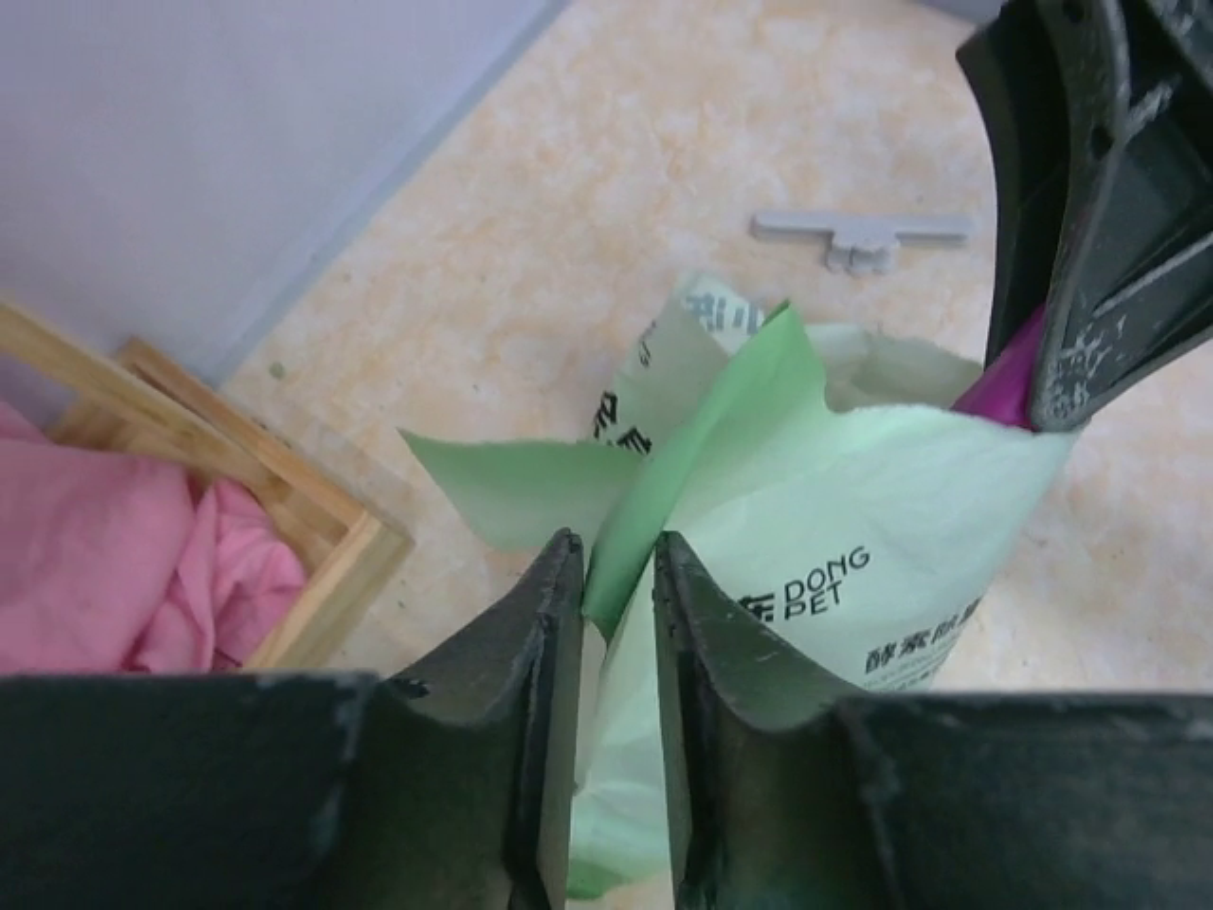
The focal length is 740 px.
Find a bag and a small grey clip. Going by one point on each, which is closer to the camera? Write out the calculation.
Bag: pixel (857, 512), depth ≈ 19.9 cm
Small grey clip: pixel (865, 241), depth ≈ 51.2 cm
Depths: 19.9 < 51.2
Answer: bag
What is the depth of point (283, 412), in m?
0.525
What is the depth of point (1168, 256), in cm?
20.0
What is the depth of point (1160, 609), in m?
0.423
